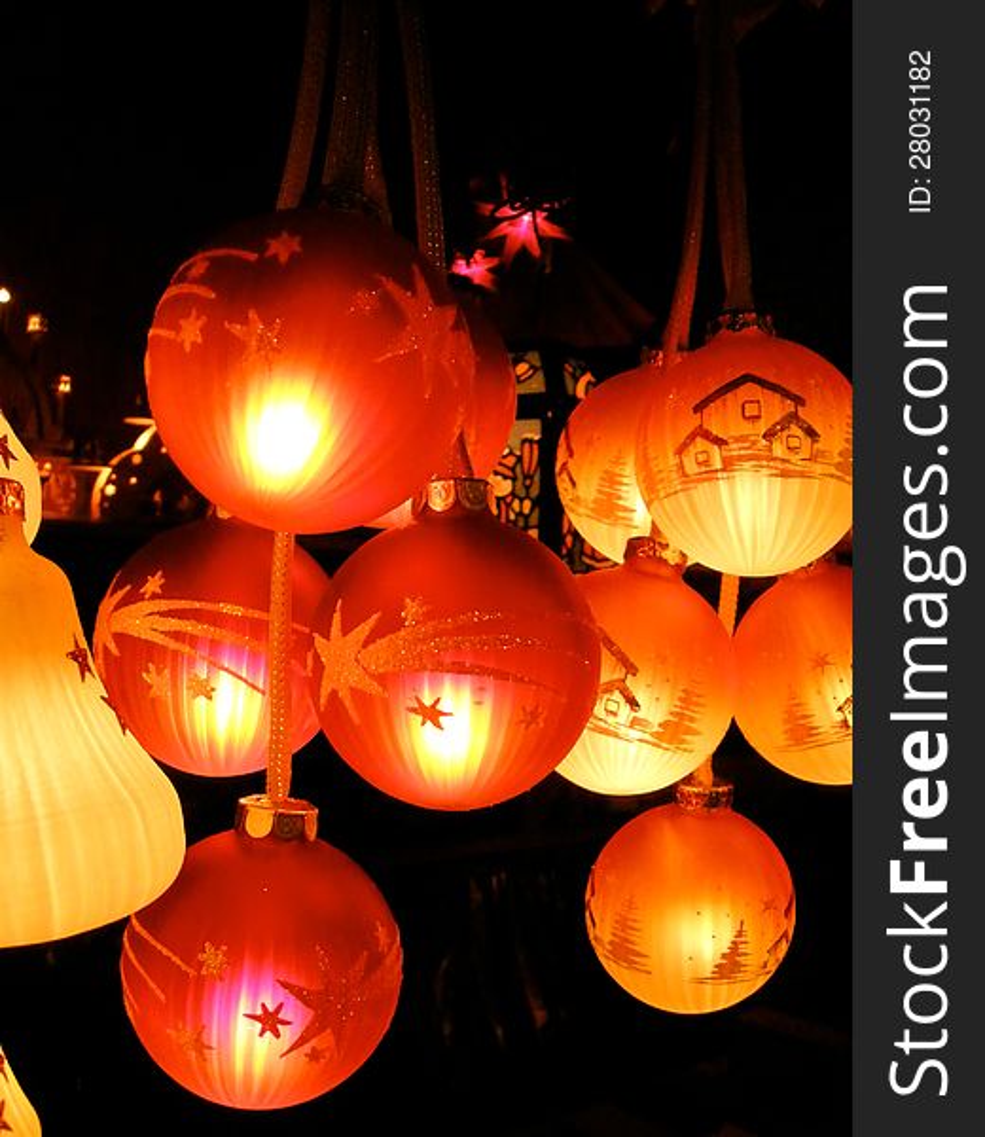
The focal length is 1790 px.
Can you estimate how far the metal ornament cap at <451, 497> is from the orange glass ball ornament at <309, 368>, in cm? about 8.1 centimetres
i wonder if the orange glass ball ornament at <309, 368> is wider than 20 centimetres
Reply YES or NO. NO
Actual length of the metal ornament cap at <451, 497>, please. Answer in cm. about 2.6 centimetres
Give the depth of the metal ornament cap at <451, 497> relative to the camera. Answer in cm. about 60.7 centimetres
